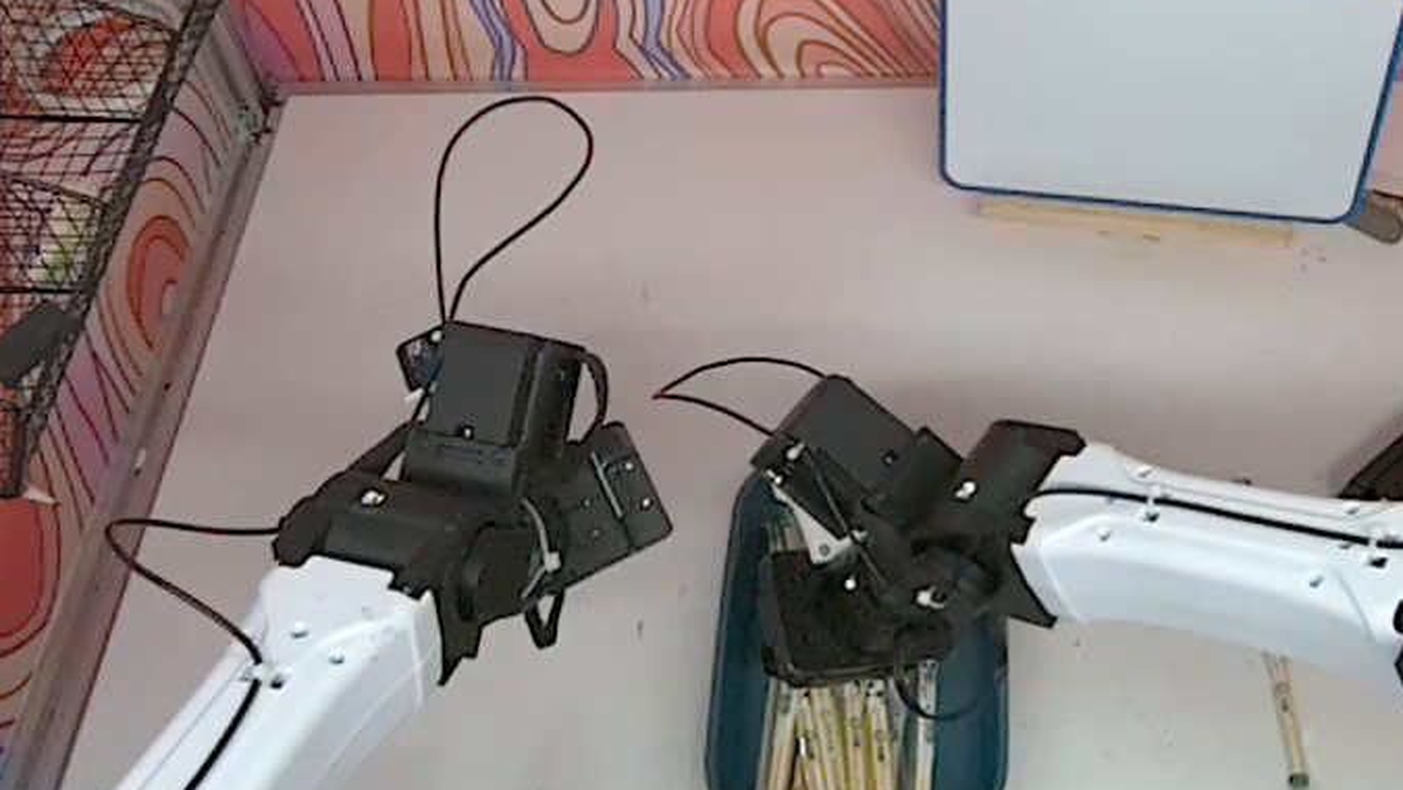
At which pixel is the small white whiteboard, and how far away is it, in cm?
(1198, 84), 99.9 cm
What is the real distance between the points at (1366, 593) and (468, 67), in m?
0.93
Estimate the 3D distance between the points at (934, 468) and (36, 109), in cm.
54.1
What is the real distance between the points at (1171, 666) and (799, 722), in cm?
22.6
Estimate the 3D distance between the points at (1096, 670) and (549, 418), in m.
0.40
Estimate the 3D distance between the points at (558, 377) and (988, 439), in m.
0.20
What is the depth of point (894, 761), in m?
0.86
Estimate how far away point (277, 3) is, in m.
1.20
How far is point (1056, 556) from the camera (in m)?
0.62
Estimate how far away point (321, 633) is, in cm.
53.6
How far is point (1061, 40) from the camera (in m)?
0.97
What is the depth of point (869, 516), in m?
0.69
